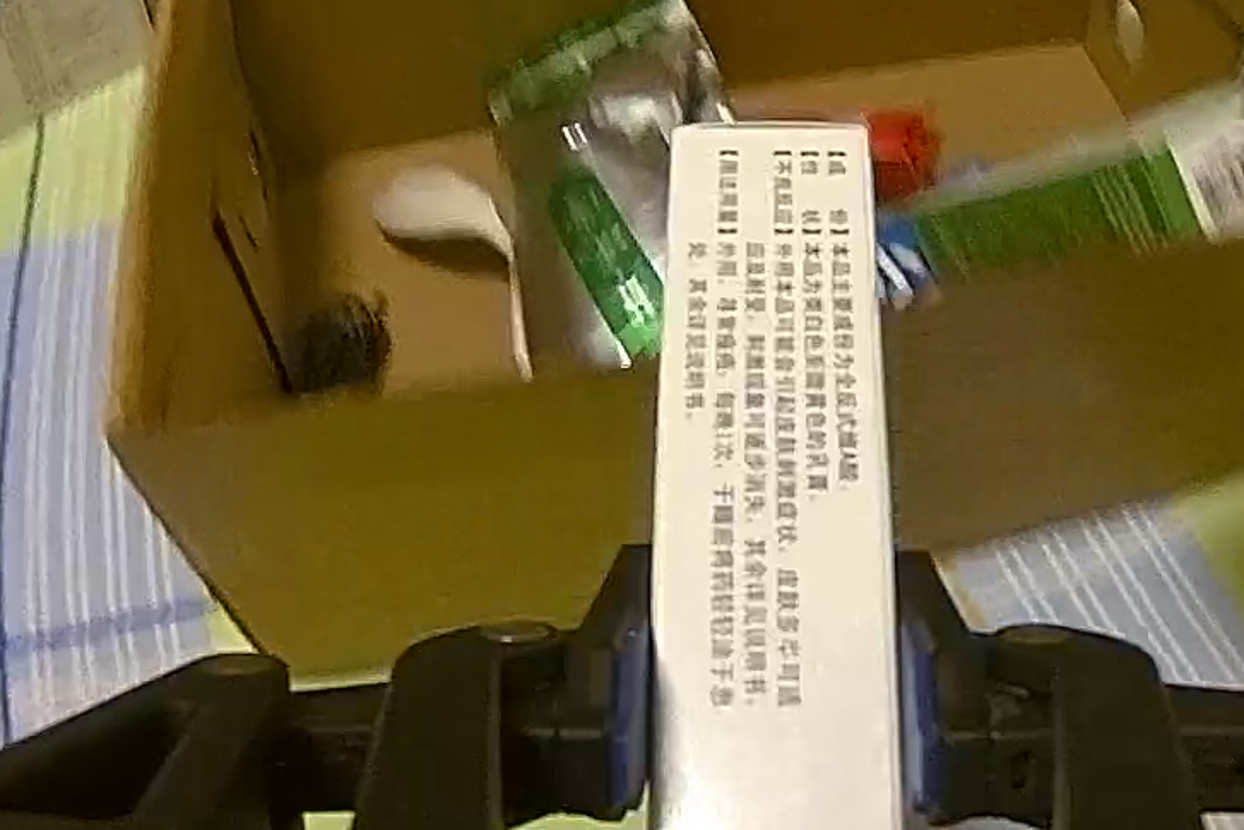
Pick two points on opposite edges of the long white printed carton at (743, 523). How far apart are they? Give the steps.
Real size ≈ 2.5 cm
Edges: (654, 523), (895, 523)
Size in pixels = 895 - 654 = 241 px
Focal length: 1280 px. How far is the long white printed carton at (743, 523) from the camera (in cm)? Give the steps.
Depth = focal length · real size / size in pixels = 1280 · 2.5 / 241 = 13.3 cm
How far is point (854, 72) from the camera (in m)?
0.50
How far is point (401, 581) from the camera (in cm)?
29.4
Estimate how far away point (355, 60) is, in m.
0.43
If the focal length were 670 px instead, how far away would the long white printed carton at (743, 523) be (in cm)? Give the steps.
Depth = focal length · real size / size in pixels = 670 · 2.5 / 241 = 7.0 cm
